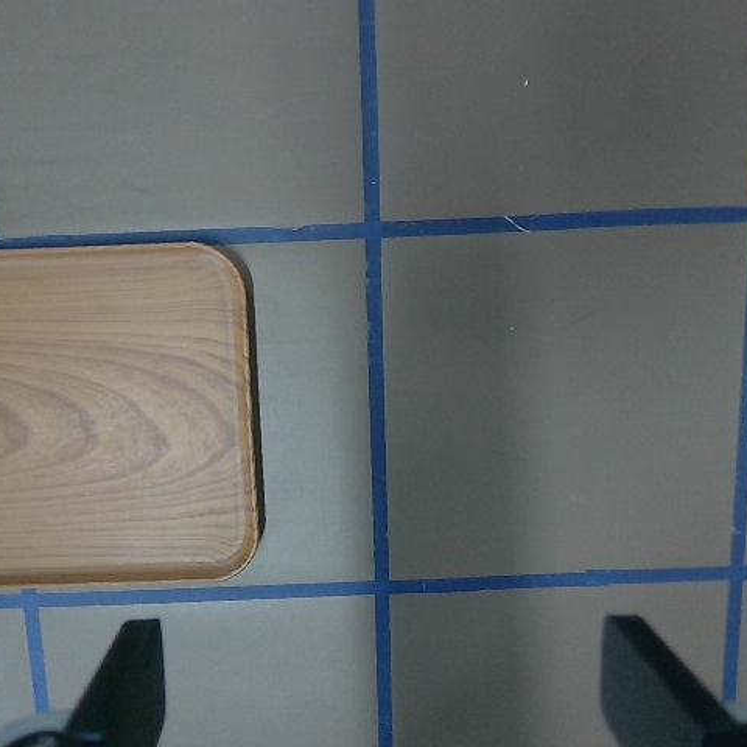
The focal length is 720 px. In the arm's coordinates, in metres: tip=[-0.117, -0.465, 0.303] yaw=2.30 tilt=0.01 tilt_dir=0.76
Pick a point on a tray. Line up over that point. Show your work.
Tray: pixel (39, 413)
Where the gripper would land: (344, 405)
Offset right in the image ~ -0.200 m
Offset up in the image ~ -0.001 m
Image right, in the arm's axes = (cos(yaw), sin(yaw)) = (cos(2.30), sin(2.30)) = (-0.666, 0.746)
Image up, in the arm's axes = (-sin(yaw), cos(yaw)) = (-0.746, -0.666)
Move = offset right * image right + offset up * image up = -0.200 * (-0.666, 0.746) + (-0.001) * (-0.746, -0.666) = (0.134, -0.149) m
Target = tip + move = (-0.117, -0.465) + (0.134, -0.149) = (0.017, -0.614) m
Distance to move = sqrt(0.134**2 + (-0.149)**2) = 0.200 m
Lined up before the move (within 0.02 m)? 0.200 >= 0.02, so no
